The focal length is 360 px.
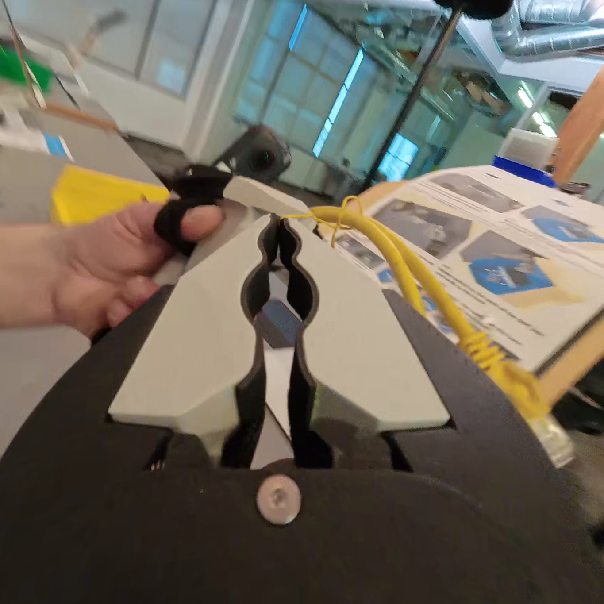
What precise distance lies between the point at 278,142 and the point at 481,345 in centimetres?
21.3

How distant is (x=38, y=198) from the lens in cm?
73.6

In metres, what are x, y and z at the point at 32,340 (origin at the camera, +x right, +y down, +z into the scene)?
(-0.297, 0.037, 0.378)

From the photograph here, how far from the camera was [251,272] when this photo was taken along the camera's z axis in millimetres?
99

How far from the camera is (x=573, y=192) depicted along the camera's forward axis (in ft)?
4.649

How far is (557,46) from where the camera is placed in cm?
286.8

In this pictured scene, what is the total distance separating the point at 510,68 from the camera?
11.453ft

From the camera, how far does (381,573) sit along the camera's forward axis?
1.94 inches

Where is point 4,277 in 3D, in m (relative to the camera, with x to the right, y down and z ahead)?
(-0.197, -0.019, 0.221)

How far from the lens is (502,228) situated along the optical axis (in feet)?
1.514

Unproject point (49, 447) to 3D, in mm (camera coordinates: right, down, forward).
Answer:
(-42, 23, 60)

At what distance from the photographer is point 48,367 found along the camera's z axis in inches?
14.34

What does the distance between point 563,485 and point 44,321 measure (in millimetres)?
272

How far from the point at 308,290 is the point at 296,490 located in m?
0.054

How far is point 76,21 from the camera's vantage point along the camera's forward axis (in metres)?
3.543
